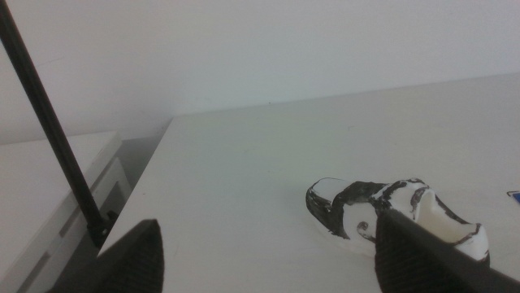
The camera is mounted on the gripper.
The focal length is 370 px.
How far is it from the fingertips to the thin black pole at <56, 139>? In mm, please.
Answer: 402 millimetres
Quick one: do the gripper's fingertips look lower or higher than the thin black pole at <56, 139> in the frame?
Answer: lower
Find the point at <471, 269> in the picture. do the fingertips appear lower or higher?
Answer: higher
